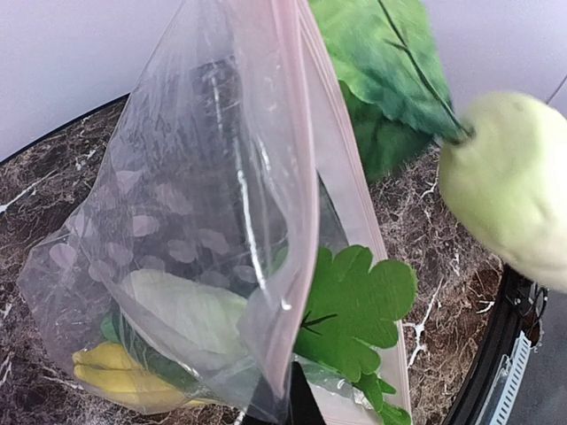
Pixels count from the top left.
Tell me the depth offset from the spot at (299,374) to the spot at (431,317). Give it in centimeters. around 29.2cm
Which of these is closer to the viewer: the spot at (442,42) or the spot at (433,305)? the spot at (433,305)
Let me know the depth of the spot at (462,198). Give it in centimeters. around 9.0cm
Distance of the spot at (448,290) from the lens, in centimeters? around 40.3cm
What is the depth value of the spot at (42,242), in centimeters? around 30.2cm
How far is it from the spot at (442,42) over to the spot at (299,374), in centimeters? around 72.7cm
